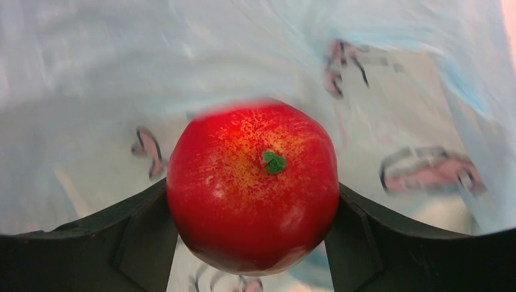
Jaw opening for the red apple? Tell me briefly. For the red apple, the width is 67mm.
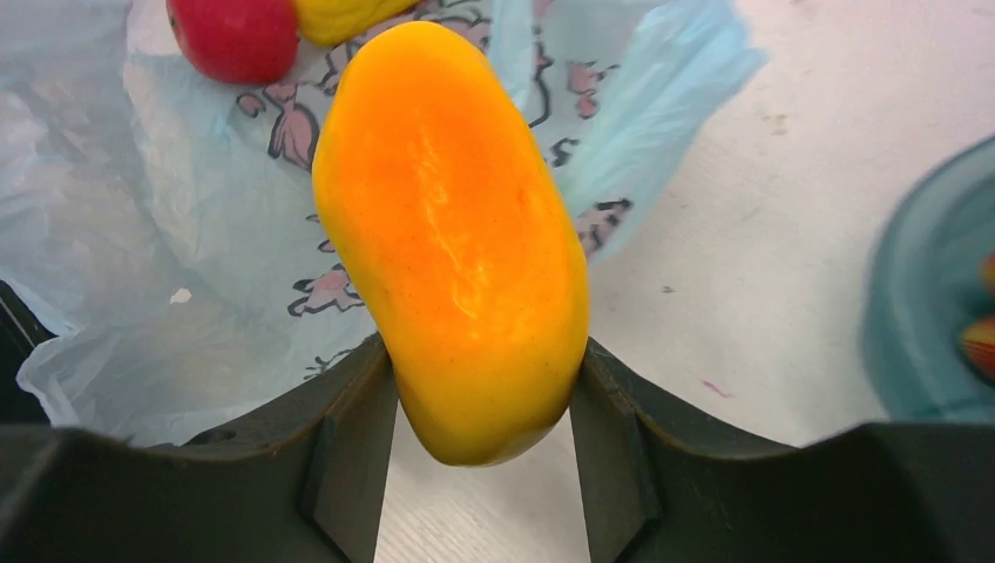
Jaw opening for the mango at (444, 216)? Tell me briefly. For the mango at (444, 216), the width is 55mm.
